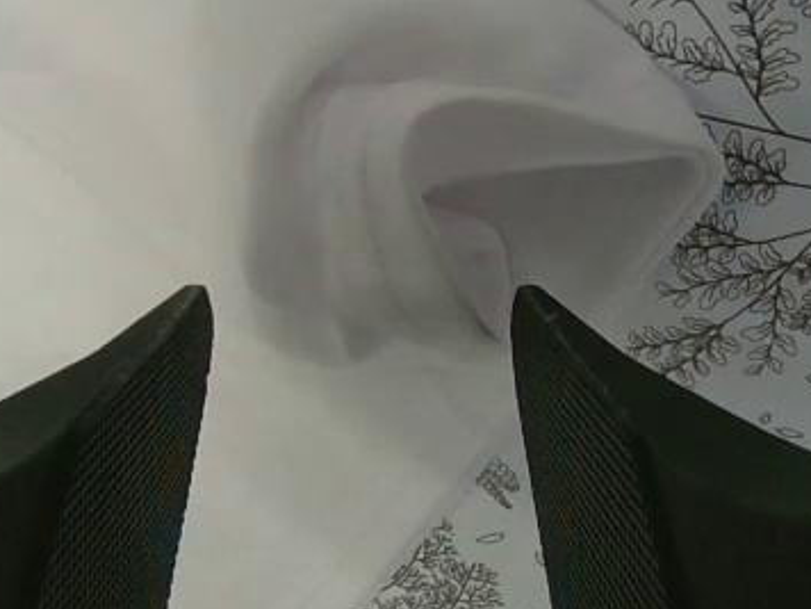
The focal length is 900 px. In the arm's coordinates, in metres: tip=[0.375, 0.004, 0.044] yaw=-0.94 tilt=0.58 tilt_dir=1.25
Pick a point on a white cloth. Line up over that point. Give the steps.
White cloth: at (51, 14)
Where the gripper would land: (403, 247)
Gap right in the image ≈ -0.082 m
Gap up in the image ≈ 0.035 m
Image right, in the arm's axes = (cos(yaw), sin(yaw)) = (cos(-0.94), sin(-0.94)) = (0.590, -0.808)
Image up, in the arm's axes = (-sin(yaw), cos(yaw)) = (0.808, 0.590)
Move = gap right × image right + gap up × image up = -0.082 × (0.590, -0.808) + 0.035 × (0.808, 0.590) = (-0.020, 0.087) m
Goal = tip + move = (0.375, 0.004) + (-0.020, 0.087) = (0.355, 0.091) m
Distance to move = √((-0.020)² + 0.087²) = 0.089 m
Already lined up (within 0.02 m)? 0.089 ≥ 0.02, so no
